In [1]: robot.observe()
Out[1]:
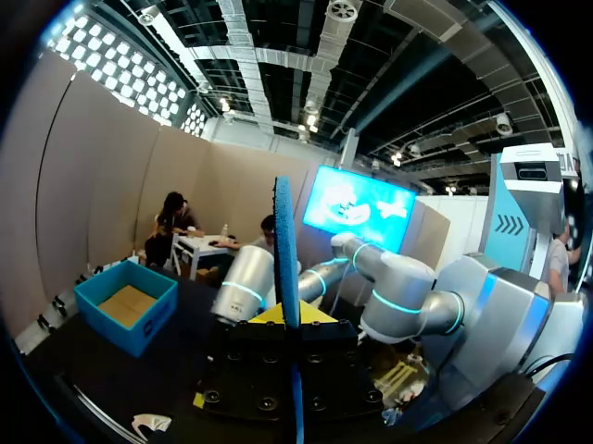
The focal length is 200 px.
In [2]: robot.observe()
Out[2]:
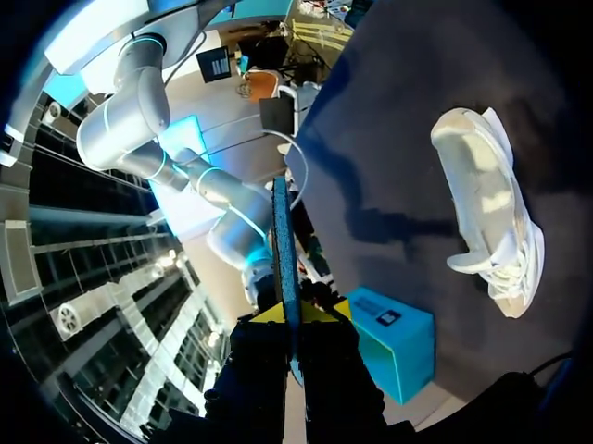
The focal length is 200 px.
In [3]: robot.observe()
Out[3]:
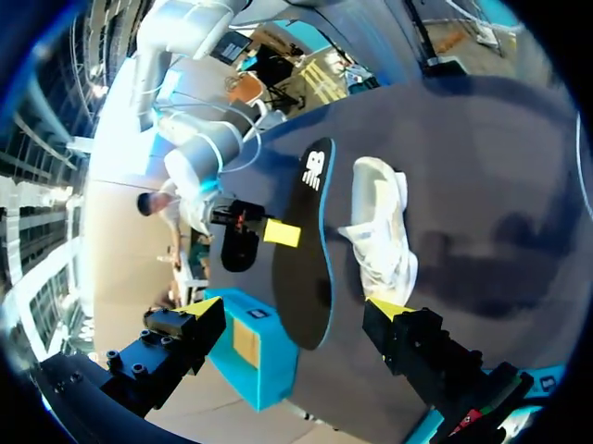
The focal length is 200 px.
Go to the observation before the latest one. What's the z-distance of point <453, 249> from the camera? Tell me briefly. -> Along the camera's viewing axis, point <453, 249> is 0.27 metres out.
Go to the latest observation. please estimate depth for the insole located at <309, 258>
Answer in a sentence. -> Judging by eye, the insole located at <309, 258> is 0.20 metres from the camera.
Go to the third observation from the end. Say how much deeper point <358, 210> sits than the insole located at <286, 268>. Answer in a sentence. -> The distance from the camera to point <358, 210> minus the distance to the insole located at <286, 268> comes out to 1.76 metres.
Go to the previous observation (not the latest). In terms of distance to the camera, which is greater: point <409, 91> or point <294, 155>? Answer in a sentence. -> Between point <409, 91> and point <294, 155>, the greater distance from the camera belongs to point <294, 155>.
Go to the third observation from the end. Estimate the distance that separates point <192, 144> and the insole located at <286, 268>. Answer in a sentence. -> The real-world distance between point <192, 144> and the insole located at <286, 268> is approximately 2.80 metres.
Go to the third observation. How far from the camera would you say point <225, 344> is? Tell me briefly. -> Along the camera's viewing axis, point <225, 344> is 0.69 metres out.
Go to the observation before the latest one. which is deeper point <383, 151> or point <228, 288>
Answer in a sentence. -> Comparing point <383, 151> with point <228, 288>, the object at greater depth is point <228, 288>.
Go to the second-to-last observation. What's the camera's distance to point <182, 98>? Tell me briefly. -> The camera sees point <182, 98> at a depth of 1.75 metres.
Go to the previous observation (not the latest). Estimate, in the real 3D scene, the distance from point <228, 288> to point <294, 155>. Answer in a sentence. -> In the real scene, point <228, 288> and point <294, 155> are separated by 2.00 metres, point to point.
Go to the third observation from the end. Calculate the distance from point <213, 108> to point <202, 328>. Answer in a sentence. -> A straight line from point <213, 108> to point <202, 328> would be 7.90 metres long.
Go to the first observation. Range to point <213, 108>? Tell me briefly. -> Looking through the camera, point <213, 108> is about 6.12 metres away.
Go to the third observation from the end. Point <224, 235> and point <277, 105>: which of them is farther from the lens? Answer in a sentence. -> As for point <224, 235> and point <277, 105>, the farther away is point <277, 105>.
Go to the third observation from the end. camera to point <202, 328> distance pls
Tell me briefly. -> Point <202, 328> lies at roughly 0.67 metres from the camera.
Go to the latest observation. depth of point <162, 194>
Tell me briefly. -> The depth of point <162, 194> is 1.40 metres.
